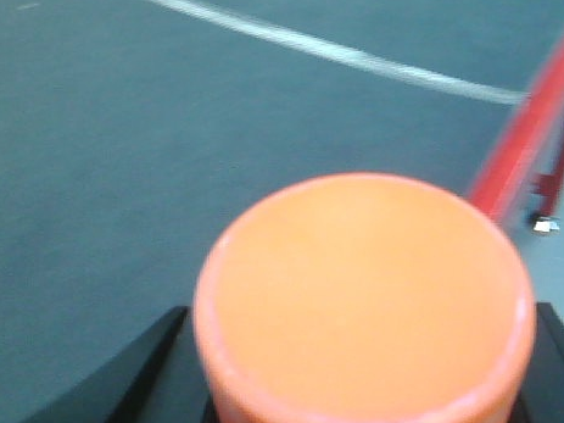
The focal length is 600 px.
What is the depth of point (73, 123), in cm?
61.1
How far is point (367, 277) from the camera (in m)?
0.09
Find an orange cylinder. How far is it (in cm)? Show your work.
Position in the image: (363, 296)
Endpoints: (195, 332), (534, 332)
Size in pixels = 534 − 195 = 339 px
Real size ≈ 4.7 cm
Depth = focal length × real size ÷ size in pixels = 600 × 4.7 ÷ 339 = 8.3 cm
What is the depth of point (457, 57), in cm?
70.6
